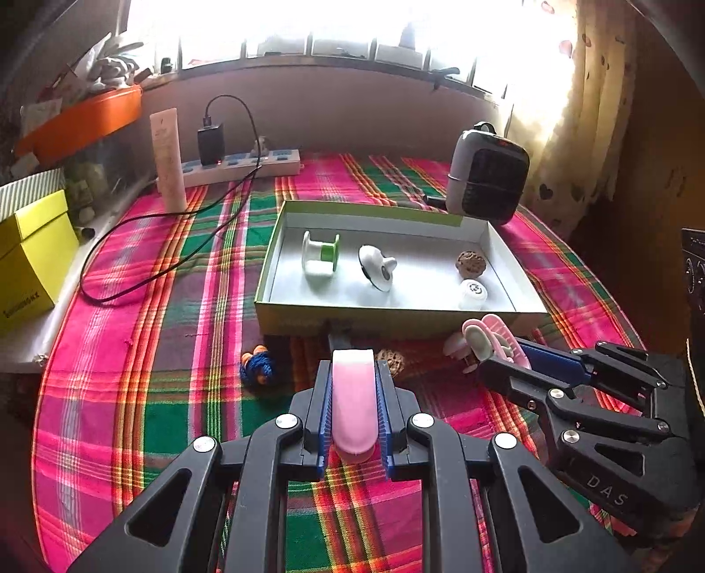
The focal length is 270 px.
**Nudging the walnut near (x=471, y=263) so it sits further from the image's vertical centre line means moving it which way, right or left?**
right

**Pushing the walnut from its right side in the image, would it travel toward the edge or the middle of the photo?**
the middle

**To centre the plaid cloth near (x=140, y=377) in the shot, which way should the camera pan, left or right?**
left

